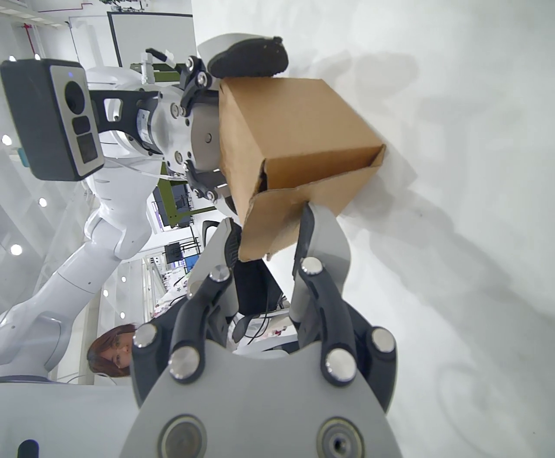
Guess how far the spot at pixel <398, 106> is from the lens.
117 millimeters
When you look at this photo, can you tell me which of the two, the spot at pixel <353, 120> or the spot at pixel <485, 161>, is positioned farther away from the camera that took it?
the spot at pixel <353, 120>
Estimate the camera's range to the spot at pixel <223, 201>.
177 millimeters
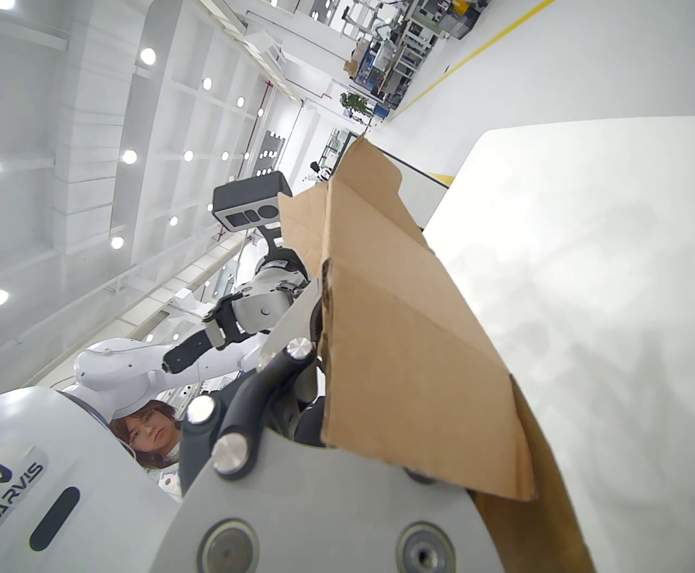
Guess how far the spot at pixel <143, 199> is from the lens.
4581 millimeters
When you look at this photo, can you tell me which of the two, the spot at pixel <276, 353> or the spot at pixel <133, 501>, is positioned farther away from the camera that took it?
the spot at pixel <133, 501>
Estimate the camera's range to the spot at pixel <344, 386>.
60 millimeters
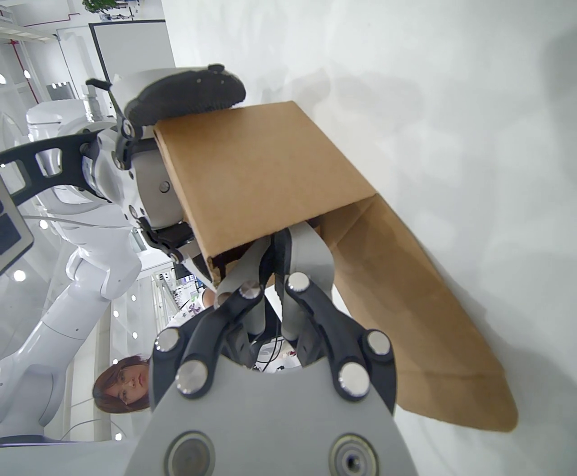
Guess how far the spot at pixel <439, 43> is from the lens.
60 millimeters
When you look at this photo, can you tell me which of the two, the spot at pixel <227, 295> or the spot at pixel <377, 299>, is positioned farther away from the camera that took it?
the spot at pixel <377, 299>
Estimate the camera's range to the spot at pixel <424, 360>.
102 millimeters
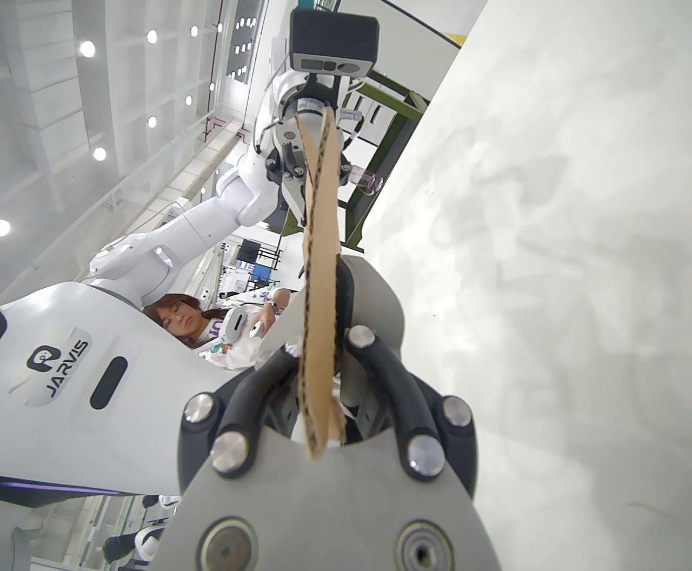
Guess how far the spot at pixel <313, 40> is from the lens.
179 millimeters
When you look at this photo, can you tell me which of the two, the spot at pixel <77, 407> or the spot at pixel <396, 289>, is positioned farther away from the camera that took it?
the spot at pixel <396, 289>
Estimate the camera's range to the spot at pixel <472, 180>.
350 millimeters
